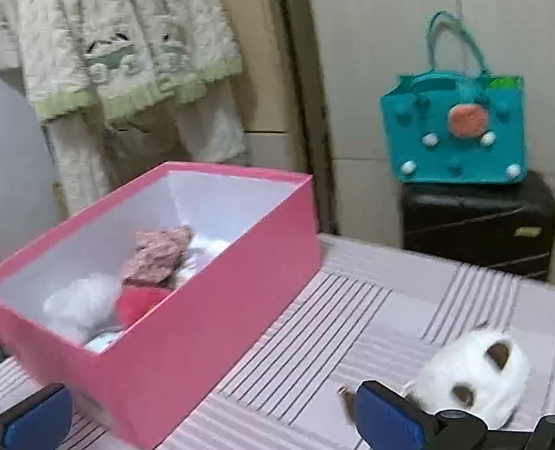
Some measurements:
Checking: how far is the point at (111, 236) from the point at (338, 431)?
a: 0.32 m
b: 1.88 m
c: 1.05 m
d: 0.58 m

a

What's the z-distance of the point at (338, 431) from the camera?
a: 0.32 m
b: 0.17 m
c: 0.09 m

a

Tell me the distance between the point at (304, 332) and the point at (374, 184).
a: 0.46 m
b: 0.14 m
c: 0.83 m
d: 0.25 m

c

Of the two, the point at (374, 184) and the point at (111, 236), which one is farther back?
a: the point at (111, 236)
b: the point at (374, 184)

b

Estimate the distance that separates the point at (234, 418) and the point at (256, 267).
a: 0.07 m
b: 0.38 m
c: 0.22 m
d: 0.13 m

d

